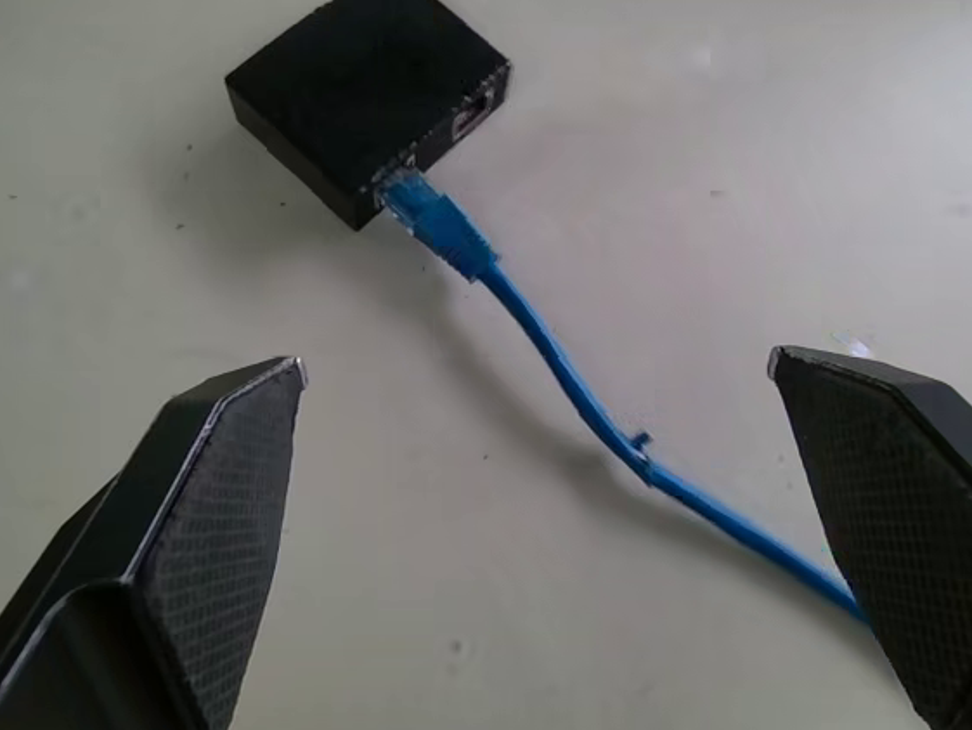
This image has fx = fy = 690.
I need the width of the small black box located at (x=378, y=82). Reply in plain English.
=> Probably around 2.2 inches.
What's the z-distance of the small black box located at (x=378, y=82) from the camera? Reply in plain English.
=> Close to 6.5 inches.
